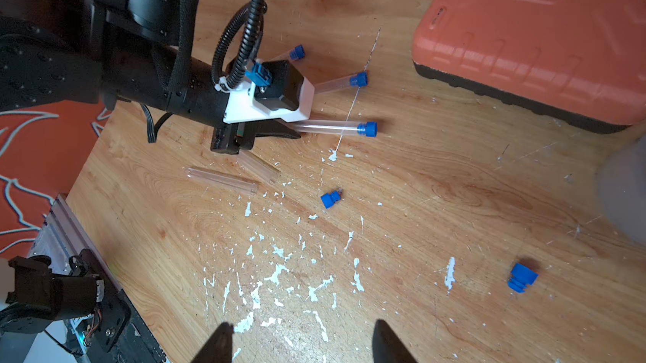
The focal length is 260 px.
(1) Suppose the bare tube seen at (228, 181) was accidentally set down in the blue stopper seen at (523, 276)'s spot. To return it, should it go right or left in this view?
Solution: left
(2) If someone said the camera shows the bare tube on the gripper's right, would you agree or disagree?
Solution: disagree
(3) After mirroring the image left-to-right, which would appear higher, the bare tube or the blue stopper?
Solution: the bare tube
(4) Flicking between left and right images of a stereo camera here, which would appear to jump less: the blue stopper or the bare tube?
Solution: the bare tube
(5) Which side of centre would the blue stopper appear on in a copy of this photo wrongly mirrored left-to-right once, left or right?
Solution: left
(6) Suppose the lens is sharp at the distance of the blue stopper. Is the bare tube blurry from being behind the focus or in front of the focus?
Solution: behind the focus
